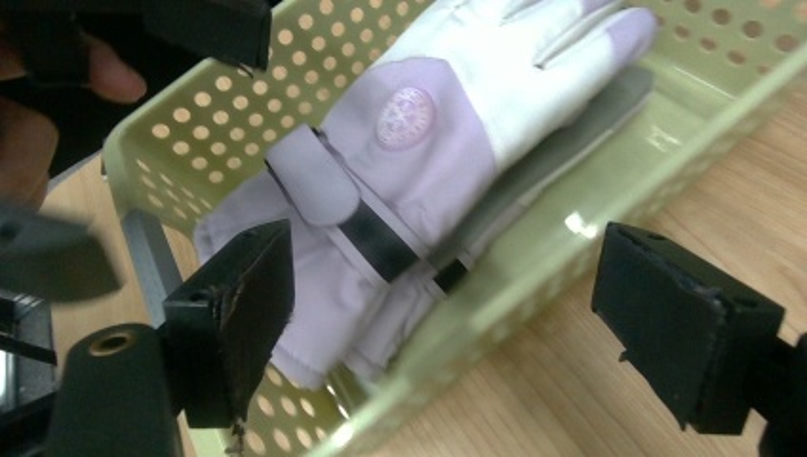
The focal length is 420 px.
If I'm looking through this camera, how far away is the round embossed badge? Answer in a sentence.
Relative to the camera, the round embossed badge sits at a depth of 18.2 centimeters.

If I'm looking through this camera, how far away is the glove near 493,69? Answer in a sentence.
Relative to the camera, the glove near 493,69 sits at a depth of 18.1 centimeters.

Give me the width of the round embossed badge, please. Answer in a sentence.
Edge to edge, the round embossed badge spans 2.9 centimeters.

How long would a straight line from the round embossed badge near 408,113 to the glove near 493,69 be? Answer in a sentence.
The glove near 493,69 lies at a distance from the round embossed badge near 408,113 of about 4.2 centimeters.

